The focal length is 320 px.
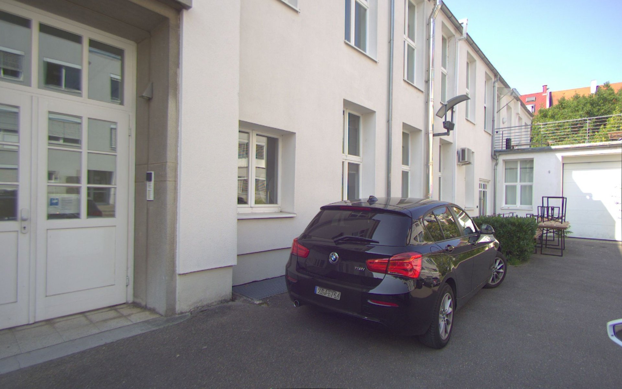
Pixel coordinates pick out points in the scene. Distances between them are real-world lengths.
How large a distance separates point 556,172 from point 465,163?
4.48 meters

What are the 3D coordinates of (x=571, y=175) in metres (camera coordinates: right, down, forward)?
(12.11, -0.98, 14.98)

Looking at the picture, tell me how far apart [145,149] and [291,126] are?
2637mm

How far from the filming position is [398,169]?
29.6ft

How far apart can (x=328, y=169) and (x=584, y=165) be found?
1458 centimetres

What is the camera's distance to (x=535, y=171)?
15.3m

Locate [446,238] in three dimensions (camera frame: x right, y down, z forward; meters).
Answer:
(1.51, 0.46, 3.62)

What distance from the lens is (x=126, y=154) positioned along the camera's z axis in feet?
13.3

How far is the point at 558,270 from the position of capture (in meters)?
6.51

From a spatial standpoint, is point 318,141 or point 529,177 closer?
point 318,141

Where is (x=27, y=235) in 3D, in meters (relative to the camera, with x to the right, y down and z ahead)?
(-2.99, 0.39, 3.34)

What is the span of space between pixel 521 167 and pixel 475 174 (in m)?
3.52

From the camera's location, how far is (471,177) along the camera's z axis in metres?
14.2

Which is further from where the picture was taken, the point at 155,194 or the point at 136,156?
the point at 136,156

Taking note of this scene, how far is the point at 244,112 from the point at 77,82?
2.13 meters

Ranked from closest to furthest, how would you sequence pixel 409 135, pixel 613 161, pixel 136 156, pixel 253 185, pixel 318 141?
pixel 136 156
pixel 253 185
pixel 318 141
pixel 409 135
pixel 613 161

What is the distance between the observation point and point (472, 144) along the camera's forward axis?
46.9 ft

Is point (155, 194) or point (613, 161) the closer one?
point (155, 194)

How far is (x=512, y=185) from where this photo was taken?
16483mm

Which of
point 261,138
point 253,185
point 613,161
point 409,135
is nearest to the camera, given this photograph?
point 253,185

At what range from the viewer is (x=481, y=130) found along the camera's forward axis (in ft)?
50.5

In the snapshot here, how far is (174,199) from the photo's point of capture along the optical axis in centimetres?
370

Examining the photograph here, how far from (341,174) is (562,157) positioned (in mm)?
13463
